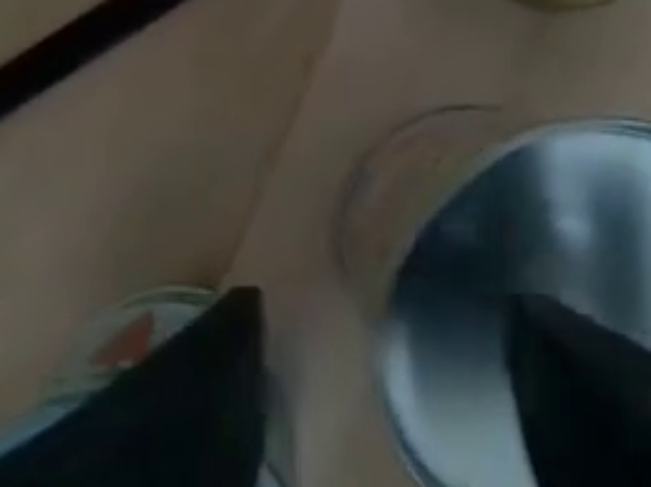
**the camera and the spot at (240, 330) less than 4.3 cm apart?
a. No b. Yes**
a

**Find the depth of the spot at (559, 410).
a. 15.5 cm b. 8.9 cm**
b

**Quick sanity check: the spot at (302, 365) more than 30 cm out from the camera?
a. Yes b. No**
b

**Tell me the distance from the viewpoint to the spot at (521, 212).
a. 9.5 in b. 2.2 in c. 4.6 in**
c

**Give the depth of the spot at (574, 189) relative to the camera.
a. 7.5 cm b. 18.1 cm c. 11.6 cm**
c

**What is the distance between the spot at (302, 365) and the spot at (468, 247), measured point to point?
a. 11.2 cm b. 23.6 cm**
a

